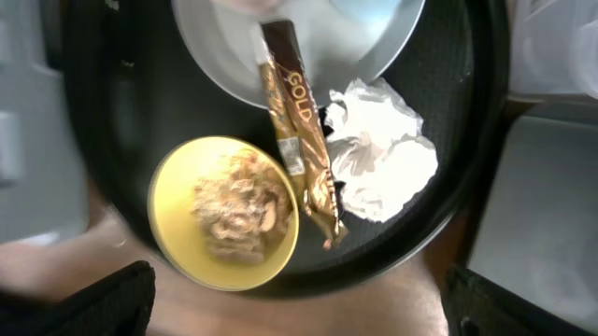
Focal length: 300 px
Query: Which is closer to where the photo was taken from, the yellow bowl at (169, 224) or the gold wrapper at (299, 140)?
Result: the gold wrapper
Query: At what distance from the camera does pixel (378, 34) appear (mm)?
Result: 225 mm
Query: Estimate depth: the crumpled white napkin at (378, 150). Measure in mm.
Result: 200 mm
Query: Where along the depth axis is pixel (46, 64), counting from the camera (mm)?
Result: 266 mm
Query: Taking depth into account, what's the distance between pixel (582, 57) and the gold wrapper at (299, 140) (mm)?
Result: 181 mm
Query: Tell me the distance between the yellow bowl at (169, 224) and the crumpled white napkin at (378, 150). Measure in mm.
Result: 182 mm
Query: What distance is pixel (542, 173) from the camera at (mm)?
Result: 220 mm
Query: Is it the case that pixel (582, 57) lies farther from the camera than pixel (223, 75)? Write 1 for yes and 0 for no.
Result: 0
